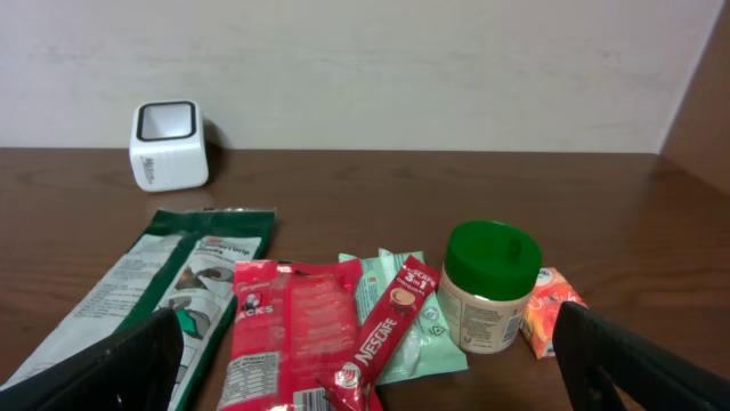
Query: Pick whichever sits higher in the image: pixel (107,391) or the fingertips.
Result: The fingertips are higher in the image.
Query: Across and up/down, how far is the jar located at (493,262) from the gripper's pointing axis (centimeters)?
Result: In gripper coordinates, pointing the fingers straight at the jar located at (493,262) calls for a shift of 8.8 cm to the right and 6.8 cm down.
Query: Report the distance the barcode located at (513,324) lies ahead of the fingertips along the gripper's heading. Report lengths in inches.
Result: Estimated 5.4 in.
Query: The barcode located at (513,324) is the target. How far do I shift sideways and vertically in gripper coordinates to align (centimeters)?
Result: To line the gripper up with the barcode located at (513,324) in its own frame, it should move 11.0 cm to the right and 12.1 cm down.
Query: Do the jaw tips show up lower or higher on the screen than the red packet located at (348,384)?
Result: In the image, the jaw tips appear higher than the red packet located at (348,384).
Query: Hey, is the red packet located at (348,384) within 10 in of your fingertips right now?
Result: yes
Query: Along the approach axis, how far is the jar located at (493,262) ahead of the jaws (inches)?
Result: 5.5 in more.
